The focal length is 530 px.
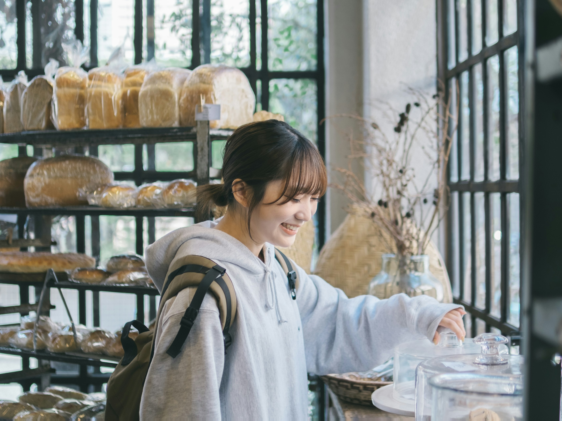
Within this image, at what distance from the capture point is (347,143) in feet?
9.29

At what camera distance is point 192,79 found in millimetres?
2085

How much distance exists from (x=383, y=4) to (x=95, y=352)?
214cm

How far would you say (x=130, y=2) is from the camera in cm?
301

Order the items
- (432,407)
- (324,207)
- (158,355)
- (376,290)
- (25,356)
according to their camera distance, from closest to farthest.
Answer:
1. (432,407)
2. (158,355)
3. (376,290)
4. (25,356)
5. (324,207)

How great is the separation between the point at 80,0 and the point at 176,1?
56 centimetres

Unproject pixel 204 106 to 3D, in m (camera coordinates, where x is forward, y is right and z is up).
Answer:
(1.97, -0.29, 0.39)

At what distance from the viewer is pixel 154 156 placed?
120 inches

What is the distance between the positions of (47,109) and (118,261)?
0.74 m

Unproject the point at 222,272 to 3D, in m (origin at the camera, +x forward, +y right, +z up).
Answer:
(1.14, -0.13, -0.13)

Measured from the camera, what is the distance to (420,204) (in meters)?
2.45

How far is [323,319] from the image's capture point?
150 centimetres

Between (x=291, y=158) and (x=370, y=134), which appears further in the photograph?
(x=370, y=134)

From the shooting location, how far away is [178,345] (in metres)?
1.06

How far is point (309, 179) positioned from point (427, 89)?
5.47 ft

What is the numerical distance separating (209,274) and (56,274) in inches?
62.8

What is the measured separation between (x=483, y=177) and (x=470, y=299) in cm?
56

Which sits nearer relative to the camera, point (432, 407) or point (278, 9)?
point (432, 407)

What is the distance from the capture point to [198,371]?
1.05m

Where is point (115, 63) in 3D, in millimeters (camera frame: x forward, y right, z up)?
(2270, -715, 633)

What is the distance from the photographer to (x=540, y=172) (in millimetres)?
465

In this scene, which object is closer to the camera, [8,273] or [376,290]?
[376,290]

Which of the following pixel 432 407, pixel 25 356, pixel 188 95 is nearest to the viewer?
pixel 432 407
